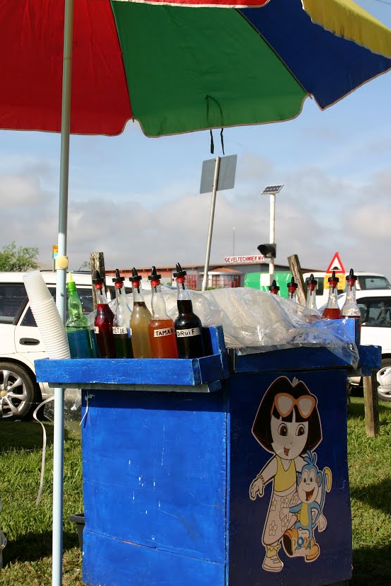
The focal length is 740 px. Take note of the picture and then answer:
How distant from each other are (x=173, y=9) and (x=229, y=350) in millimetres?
2468

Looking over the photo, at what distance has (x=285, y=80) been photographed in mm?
4705

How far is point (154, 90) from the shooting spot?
5.02m

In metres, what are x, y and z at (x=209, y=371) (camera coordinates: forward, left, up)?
(2.85, -0.05, -0.30)

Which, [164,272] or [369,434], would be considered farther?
[164,272]

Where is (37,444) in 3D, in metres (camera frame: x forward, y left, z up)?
(7.64, 1.65, -1.57)

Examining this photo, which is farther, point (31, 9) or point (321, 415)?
point (31, 9)

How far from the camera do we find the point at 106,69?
16.2 feet

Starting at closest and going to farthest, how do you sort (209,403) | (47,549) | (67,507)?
1. (209,403)
2. (47,549)
3. (67,507)

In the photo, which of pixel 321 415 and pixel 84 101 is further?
pixel 84 101

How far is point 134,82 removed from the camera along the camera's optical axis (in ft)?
16.4

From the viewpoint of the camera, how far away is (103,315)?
3338mm

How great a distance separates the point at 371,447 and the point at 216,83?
472 centimetres

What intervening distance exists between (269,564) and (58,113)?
3233mm

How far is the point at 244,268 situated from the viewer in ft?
179

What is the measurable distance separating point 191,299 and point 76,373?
0.62 metres

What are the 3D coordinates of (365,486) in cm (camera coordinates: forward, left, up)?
(629, -144, -165)

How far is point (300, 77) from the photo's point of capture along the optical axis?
4.58m

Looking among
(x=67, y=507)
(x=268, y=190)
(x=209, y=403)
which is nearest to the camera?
(x=209, y=403)

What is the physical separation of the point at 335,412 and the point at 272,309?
2.05ft

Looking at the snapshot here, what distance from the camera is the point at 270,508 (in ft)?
10.2

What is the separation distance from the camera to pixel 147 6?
456 cm

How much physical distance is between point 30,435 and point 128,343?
5246 mm
